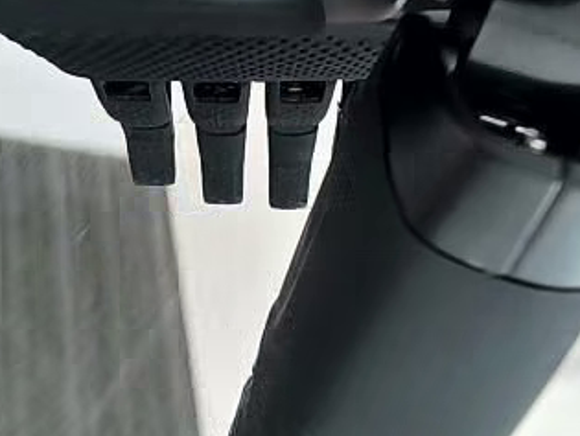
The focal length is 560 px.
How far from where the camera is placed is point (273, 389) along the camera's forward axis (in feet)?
0.29

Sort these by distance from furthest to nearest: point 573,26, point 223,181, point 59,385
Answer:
point 59,385
point 223,181
point 573,26

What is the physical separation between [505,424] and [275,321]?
3.6 cm

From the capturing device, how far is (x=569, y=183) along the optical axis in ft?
0.18

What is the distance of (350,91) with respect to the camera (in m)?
0.09

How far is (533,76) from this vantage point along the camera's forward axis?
0.06 metres

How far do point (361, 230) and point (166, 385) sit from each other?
0.60 m

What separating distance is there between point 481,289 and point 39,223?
2.038 ft

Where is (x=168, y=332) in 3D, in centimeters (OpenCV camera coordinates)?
(-14.4, 13.4, 64.8)

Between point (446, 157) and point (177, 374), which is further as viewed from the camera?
point (177, 374)

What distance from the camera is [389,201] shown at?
0.07m

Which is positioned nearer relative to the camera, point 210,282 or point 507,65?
point 507,65

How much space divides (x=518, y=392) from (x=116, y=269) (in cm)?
61.2

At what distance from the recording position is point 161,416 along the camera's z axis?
606mm

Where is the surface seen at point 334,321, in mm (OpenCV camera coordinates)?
(6, 14, 76)

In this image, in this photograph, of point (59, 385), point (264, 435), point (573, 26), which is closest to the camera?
point (573, 26)

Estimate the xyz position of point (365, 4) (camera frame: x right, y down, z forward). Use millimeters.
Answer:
(8, -23, 60)

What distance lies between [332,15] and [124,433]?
600 mm

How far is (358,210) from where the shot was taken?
69 millimetres

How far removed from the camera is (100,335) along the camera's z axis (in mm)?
600

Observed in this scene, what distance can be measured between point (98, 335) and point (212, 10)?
0.59 metres

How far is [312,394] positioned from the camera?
0.08m

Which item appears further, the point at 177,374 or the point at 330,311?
the point at 177,374
